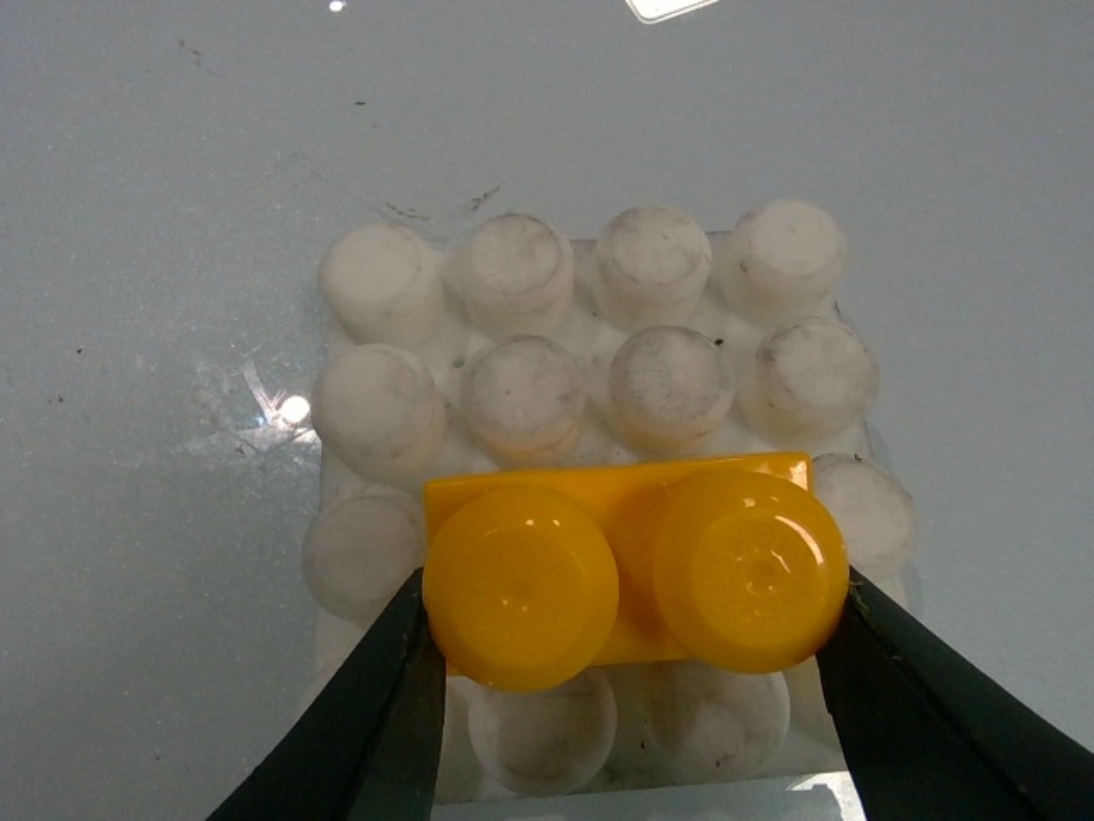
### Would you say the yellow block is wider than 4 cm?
No.

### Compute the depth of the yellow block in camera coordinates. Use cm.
8.1

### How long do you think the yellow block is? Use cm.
5.1

